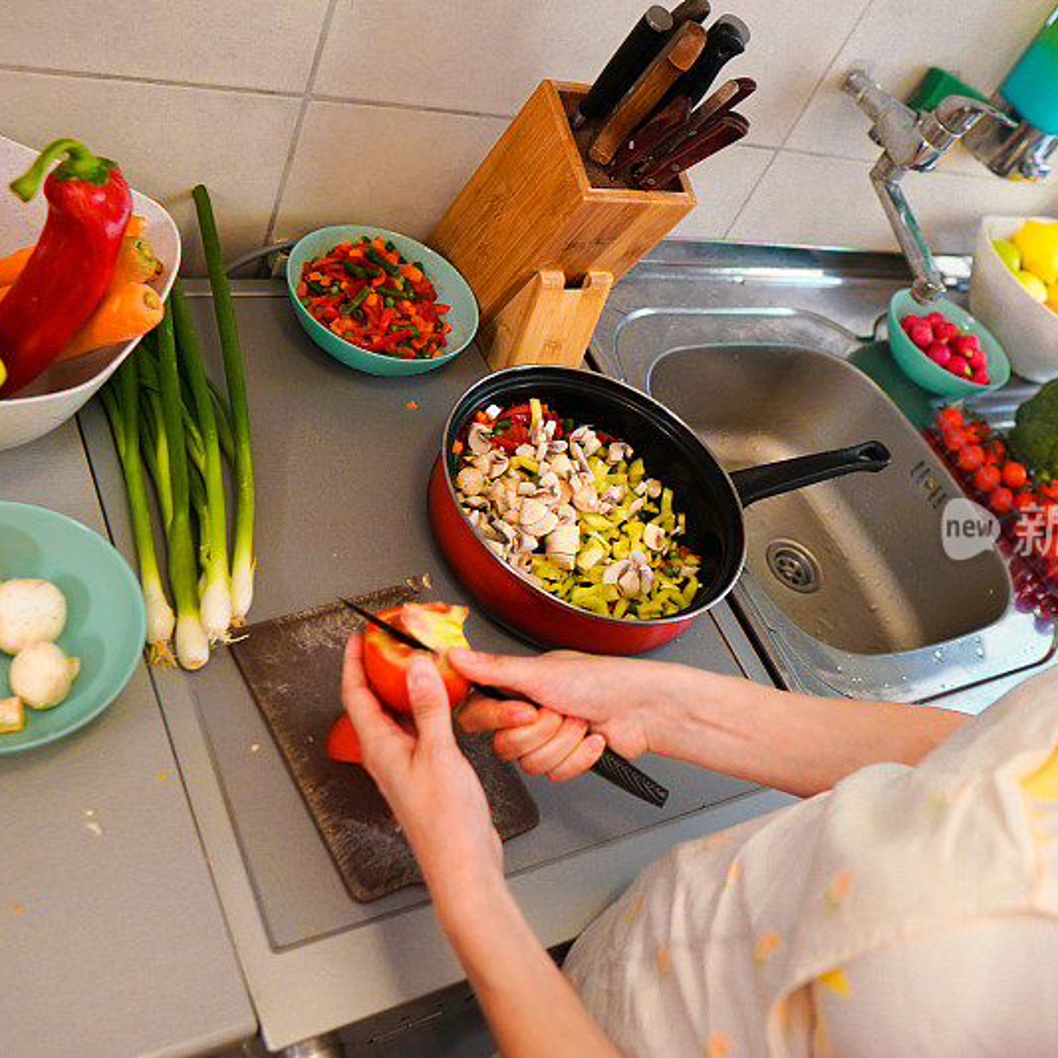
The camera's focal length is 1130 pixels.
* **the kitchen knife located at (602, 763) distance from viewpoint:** 0.687 m
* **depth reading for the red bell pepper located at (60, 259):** 0.634 m
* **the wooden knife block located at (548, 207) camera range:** 0.821 m
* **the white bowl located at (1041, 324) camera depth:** 1.203 m
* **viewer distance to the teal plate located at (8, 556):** 0.638 m
